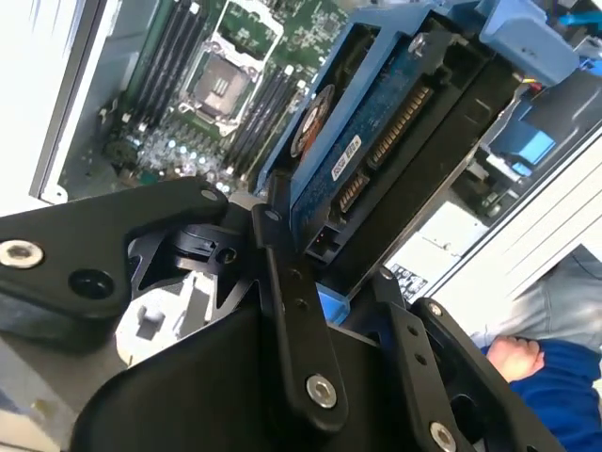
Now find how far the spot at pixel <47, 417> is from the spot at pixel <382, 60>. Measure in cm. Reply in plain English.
Best guess: 12.0 cm.
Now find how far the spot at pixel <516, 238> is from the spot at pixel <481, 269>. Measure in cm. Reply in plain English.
Best guess: 5.0 cm.
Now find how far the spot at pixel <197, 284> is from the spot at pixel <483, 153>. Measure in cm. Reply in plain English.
Best guess: 34.3 cm.
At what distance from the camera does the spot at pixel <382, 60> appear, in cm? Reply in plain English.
Somewhere near 11.6 cm.
